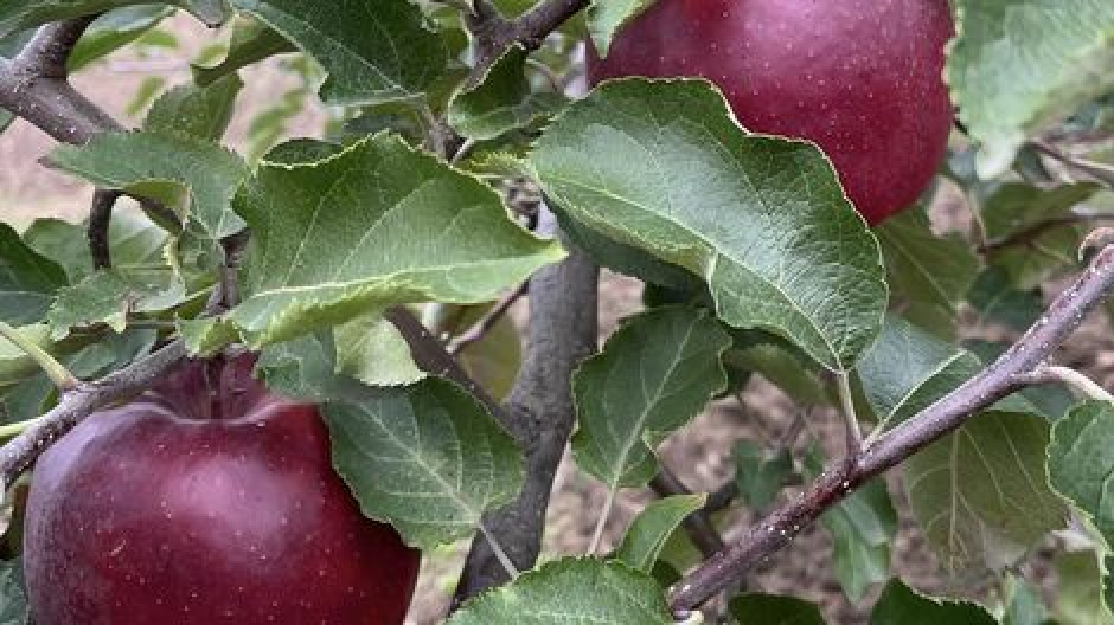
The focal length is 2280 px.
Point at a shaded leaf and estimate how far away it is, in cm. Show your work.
Position in the image: (719, 211)
Edge pixels: (567, 112), (880, 316)
Apparent span = √((880 − 567)² + (316 − 112)²) = 374 px
Physical span ≈ 7.5 cm
Distance = focal length × physical span / apparent span = 2280 × 7.5 / 374 = 45.7 cm
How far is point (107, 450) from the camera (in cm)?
49.9
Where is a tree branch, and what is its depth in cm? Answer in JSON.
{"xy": [987, 379], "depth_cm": 44.8}
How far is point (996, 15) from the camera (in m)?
0.36
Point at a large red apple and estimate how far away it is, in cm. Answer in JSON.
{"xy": [814, 36], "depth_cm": 49.9}
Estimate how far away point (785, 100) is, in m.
0.50
